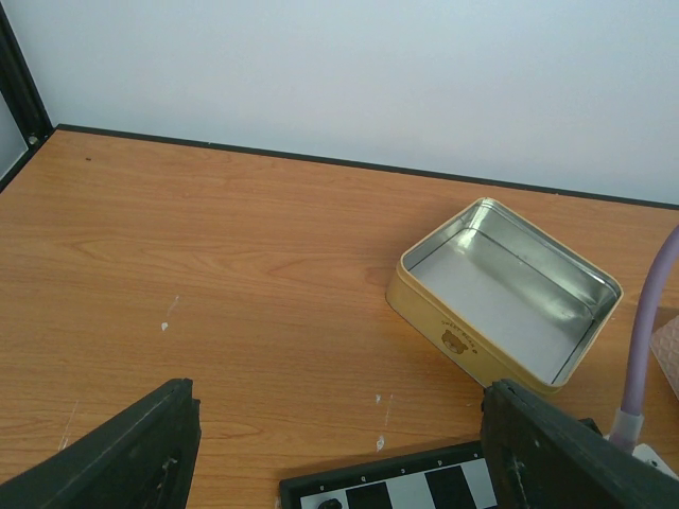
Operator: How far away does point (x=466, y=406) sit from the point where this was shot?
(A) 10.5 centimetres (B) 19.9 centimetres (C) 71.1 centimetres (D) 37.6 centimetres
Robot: D
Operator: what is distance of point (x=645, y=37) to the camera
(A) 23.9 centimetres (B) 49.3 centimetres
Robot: B
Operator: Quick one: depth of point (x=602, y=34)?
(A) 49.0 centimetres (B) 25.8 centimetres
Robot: A
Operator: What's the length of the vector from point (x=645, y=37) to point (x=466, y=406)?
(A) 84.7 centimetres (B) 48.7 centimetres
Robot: B
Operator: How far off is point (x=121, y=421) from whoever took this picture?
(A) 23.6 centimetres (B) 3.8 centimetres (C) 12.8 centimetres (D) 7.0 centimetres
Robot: D
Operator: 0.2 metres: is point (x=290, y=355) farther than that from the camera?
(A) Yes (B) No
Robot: A
